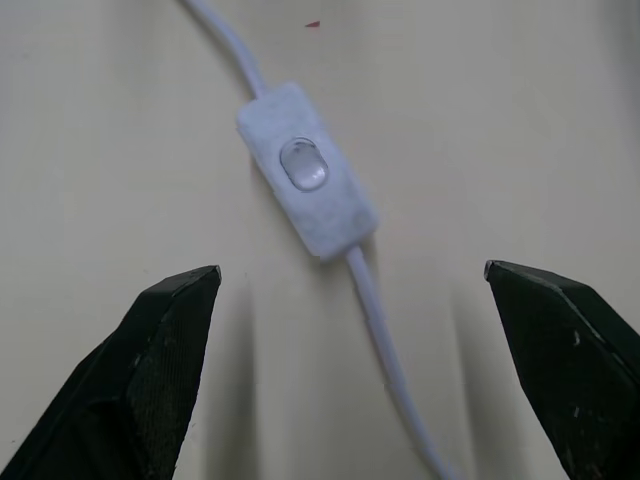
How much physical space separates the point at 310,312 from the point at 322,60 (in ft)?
0.342

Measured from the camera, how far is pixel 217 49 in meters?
0.161

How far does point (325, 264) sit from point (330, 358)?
0.108 ft

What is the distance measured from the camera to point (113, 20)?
0.528 feet

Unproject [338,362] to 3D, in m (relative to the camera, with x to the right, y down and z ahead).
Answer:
(0.008, 0.043, 0.136)

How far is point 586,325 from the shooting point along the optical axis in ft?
0.213

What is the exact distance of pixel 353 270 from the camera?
0.465 ft

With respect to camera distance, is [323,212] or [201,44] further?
[201,44]

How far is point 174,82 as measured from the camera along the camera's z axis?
156 millimetres

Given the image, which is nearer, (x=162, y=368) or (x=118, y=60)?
(x=162, y=368)

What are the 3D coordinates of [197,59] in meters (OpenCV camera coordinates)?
(-0.048, -0.073, 0.159)

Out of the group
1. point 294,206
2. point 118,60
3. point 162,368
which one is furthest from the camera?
point 118,60

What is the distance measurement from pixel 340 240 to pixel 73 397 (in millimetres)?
84

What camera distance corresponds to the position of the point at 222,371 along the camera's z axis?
0.435 feet

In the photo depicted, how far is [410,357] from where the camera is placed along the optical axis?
13.8cm

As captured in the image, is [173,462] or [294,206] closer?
[173,462]

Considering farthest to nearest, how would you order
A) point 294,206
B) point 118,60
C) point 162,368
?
point 118,60
point 294,206
point 162,368

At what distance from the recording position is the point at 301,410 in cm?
13.2

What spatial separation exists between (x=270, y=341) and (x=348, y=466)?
4.8 centimetres

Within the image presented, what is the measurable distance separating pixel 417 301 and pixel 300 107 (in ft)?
0.259

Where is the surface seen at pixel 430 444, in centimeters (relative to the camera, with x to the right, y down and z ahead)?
(3.9, 6.9, 13.1)

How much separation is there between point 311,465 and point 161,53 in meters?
0.165

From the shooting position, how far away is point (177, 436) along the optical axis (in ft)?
0.242
